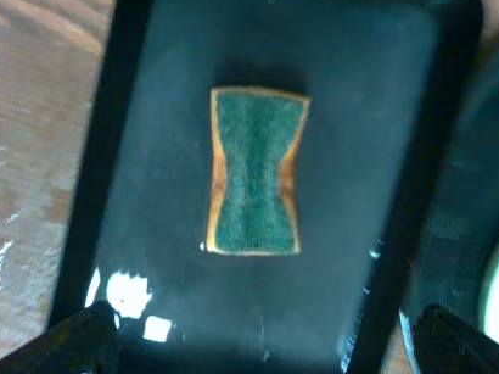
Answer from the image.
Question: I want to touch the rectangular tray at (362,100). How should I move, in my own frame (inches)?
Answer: right: 2, up: 0, forward: 7

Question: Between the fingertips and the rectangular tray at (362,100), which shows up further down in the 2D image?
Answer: the fingertips

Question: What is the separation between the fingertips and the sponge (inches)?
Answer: 5

